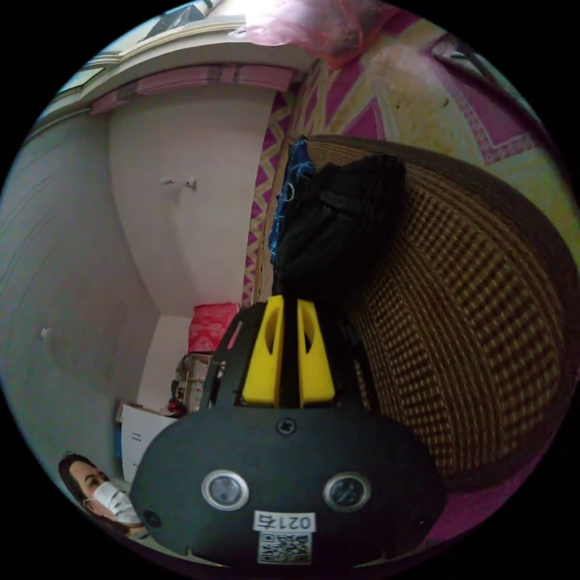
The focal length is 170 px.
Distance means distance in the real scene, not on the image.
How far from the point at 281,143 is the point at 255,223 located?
42.55 inches

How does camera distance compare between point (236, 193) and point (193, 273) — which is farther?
point (193, 273)

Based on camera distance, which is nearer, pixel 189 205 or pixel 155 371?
pixel 189 205

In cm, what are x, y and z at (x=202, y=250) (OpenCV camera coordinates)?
(-137.8, -70.1, 241.3)

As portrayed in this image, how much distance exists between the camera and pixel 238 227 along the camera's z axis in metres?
2.225

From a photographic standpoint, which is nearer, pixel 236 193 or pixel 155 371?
pixel 236 193

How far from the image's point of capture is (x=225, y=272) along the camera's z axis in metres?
2.816

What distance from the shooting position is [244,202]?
77.28 inches

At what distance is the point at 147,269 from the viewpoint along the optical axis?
2419mm

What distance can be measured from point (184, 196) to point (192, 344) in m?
2.602

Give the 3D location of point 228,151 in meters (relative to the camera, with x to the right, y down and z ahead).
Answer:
(-0.703, -1.617, 1.464)

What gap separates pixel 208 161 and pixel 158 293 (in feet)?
8.850

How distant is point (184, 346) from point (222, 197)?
114.08 inches

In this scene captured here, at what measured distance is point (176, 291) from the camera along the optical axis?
297.5cm

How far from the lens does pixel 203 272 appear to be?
9.052 feet

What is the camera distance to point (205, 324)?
10.474 ft

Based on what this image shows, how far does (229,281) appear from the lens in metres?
3.001

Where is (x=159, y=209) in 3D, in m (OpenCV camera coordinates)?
(-1.776, -1.159, 1.756)

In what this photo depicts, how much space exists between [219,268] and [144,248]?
1.328 metres

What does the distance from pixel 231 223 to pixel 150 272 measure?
6.067 ft

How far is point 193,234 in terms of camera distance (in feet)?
7.165
